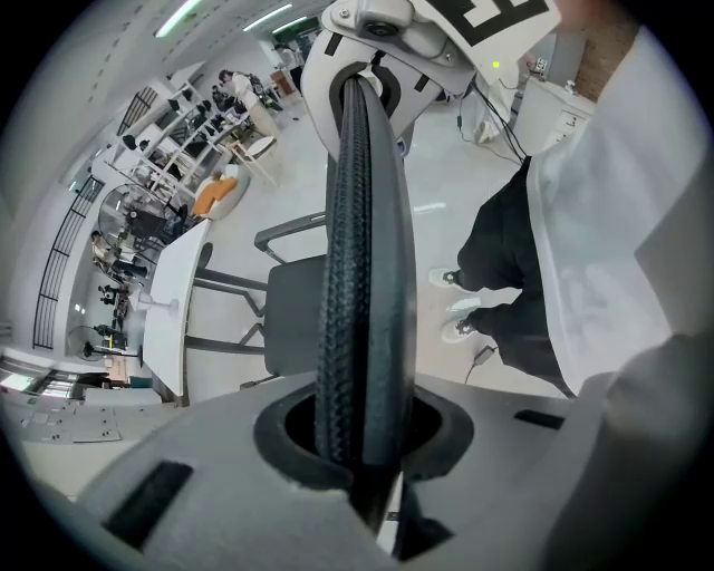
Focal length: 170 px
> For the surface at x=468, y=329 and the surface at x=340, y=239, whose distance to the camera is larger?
The surface at x=468, y=329 is further away.
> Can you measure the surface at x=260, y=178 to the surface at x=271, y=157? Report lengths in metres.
0.33 m
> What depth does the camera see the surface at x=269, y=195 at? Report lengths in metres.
It's about 1.70 m away.
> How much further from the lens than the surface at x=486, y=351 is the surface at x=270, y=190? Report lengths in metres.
Close to 0.98 m.
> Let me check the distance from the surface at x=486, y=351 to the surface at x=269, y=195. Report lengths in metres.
2.41 m or so.
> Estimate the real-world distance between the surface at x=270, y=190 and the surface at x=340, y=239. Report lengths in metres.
They're about 2.23 m apart.
